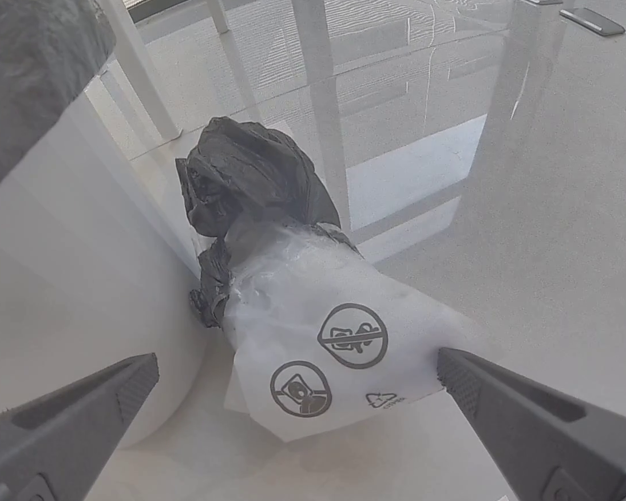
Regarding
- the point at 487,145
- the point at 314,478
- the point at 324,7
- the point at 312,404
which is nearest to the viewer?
the point at 312,404

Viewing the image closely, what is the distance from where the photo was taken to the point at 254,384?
0.328 feet

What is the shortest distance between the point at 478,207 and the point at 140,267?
229 mm

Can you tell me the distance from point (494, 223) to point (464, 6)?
1.720 ft

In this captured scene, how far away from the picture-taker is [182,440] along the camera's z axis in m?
0.163

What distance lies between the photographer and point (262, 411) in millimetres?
99

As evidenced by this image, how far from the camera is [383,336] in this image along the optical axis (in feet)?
0.318

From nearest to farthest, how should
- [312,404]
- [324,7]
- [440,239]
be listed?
[312,404]
[440,239]
[324,7]

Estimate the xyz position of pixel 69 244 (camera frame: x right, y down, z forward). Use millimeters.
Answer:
(-84, 0, 83)

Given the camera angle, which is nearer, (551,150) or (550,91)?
(551,150)

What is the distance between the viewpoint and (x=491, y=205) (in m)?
0.211

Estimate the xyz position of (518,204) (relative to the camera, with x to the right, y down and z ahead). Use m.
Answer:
(0.164, -0.032, 0.207)

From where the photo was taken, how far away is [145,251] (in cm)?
12.8

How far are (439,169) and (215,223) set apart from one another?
194mm

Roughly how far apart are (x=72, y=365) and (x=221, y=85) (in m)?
0.406

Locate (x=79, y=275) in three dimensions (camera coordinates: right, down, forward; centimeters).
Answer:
(-8.3, 1.1, 8.9)

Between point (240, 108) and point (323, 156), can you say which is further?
point (240, 108)

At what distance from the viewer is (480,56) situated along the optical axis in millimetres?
320

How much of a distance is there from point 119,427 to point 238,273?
0.075 metres

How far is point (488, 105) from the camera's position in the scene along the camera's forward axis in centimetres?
26.9

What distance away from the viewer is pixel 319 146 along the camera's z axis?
0.274 metres

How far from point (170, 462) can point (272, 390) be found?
12.9 centimetres

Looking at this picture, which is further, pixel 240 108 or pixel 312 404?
pixel 240 108
